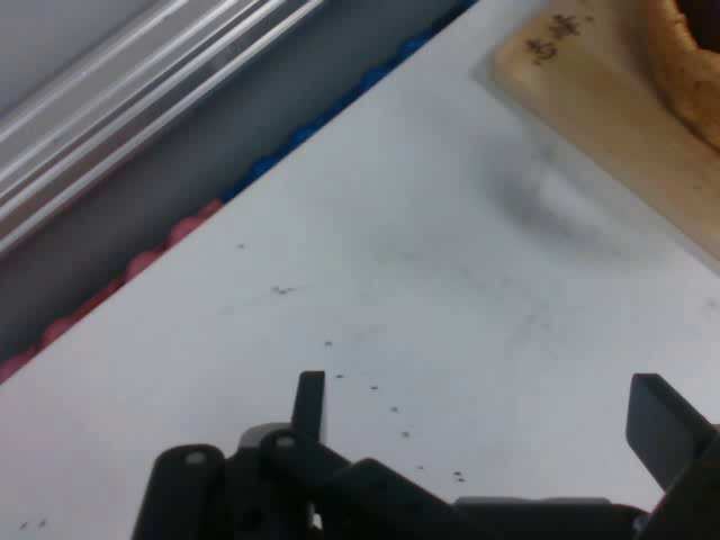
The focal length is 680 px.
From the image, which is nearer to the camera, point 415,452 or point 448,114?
point 415,452

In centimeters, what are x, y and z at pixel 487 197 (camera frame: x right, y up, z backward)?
(7.5, 4.3, -40.5)

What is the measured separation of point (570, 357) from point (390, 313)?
101 millimetres

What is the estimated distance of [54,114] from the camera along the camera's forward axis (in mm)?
393

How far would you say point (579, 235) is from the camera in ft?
1.293

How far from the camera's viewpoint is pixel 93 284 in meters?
0.511

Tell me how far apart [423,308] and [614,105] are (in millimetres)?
170

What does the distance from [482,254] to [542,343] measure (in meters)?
0.061

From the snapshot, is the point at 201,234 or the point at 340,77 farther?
the point at 340,77

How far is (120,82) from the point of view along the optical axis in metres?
0.402

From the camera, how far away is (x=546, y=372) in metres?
0.372

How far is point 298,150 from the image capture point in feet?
1.387

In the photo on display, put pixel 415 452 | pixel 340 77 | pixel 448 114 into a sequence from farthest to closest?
pixel 340 77, pixel 448 114, pixel 415 452

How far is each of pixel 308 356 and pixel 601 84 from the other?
0.788 feet

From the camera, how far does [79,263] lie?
0.486 meters

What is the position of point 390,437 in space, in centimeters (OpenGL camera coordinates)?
(1.6, -9.1, -36.8)

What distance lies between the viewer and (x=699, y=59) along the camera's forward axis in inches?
13.87

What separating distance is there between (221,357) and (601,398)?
209mm

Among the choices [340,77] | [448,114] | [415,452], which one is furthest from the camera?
[340,77]

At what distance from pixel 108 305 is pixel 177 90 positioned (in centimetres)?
13.9

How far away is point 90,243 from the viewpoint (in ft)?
1.575

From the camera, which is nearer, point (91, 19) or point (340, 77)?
point (91, 19)

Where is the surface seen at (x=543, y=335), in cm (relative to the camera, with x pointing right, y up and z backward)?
(10.1, -3.7, -37.8)
